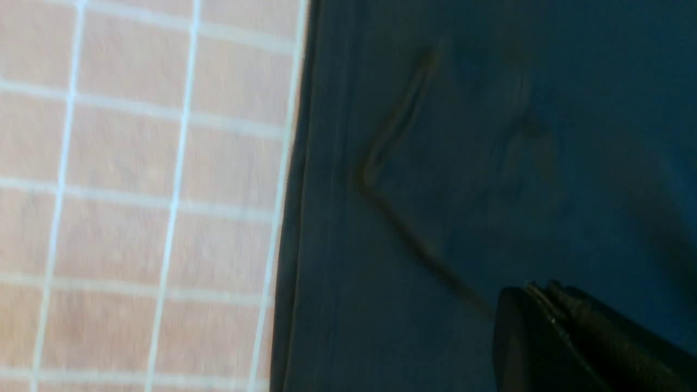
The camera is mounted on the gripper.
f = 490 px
Seen from the camera, the point at (x=177, y=285) lies at a depth of 23.4 cm.
Seen from the camera, the point at (x=254, y=343) lies at a depth of 24.6 cm.
Seen from the camera, the point at (x=384, y=359) lies at a depth of 26.1 cm.
Seen from the camera, the point at (x=468, y=139) lies at a depth of 26.0 cm.
Seen from the camera, the point at (x=81, y=119) lies at a depth of 21.9 cm.
Seen from the camera, the point at (x=223, y=262) lies at a depth of 23.9 cm.
